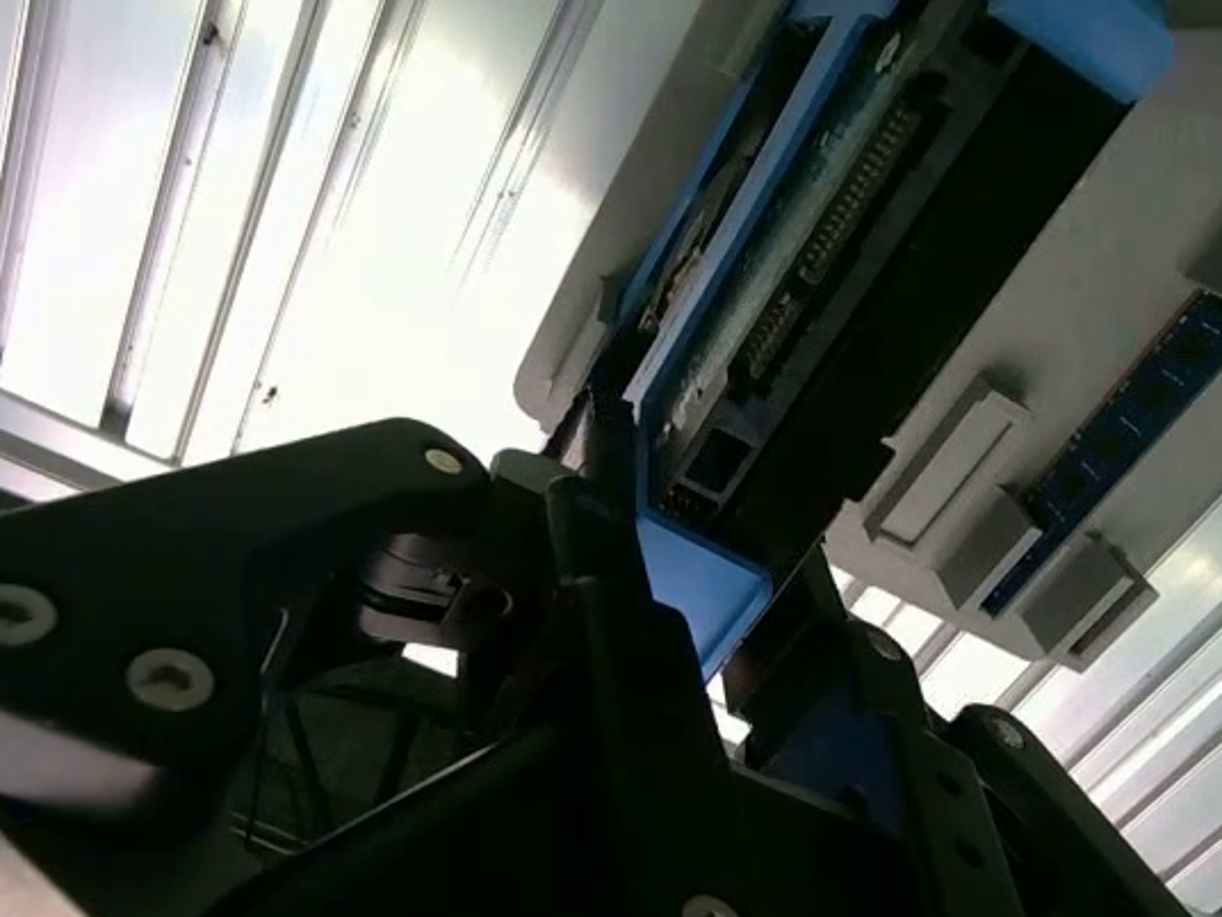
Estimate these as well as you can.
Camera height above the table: 26.3cm
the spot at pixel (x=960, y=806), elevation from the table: 19.7cm
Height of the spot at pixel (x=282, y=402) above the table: 0.0cm
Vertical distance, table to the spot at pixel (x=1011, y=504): 1.7cm
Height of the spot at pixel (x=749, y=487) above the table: 15.8cm
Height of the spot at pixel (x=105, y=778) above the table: 21.9cm
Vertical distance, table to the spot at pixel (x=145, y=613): 20.6cm
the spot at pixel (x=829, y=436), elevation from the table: 15.8cm
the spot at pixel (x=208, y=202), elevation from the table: 0.0cm
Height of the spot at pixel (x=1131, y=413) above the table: 2.1cm
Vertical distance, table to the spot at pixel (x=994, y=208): 15.9cm
